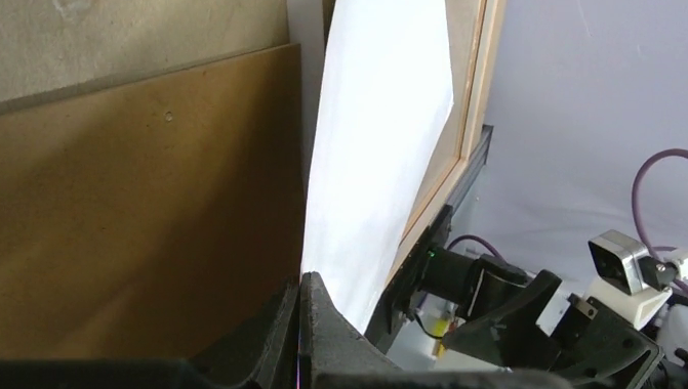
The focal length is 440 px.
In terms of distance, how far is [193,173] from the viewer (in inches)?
7.05

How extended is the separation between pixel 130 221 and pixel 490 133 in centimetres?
68.9

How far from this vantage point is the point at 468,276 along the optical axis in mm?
543

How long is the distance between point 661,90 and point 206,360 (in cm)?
70.3

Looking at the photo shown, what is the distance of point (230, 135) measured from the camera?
0.193 m

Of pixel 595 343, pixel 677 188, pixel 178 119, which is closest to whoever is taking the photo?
pixel 178 119

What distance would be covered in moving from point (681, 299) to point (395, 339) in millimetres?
371

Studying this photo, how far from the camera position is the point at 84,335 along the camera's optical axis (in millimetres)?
155

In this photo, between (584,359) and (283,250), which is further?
(584,359)

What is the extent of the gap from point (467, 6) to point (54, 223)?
41.9 cm

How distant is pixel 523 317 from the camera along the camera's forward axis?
0.407 m

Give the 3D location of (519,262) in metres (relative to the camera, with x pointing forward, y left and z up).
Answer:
(0.873, -0.343, -0.134)

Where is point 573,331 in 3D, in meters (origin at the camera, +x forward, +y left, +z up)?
(0.378, -0.195, -0.117)

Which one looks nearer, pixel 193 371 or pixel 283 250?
pixel 193 371

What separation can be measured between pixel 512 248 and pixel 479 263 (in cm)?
36.8

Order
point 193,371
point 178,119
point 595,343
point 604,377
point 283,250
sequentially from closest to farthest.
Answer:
point 193,371 → point 178,119 → point 283,250 → point 604,377 → point 595,343

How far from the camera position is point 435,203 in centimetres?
52.6

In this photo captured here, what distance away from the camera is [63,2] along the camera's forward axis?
0.394 feet

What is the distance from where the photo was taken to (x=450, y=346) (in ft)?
1.327

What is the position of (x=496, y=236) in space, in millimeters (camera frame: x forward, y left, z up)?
(869, -297, -83)

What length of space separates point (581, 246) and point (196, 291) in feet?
2.507

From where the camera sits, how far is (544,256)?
839 millimetres

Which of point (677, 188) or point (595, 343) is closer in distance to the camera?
point (595, 343)
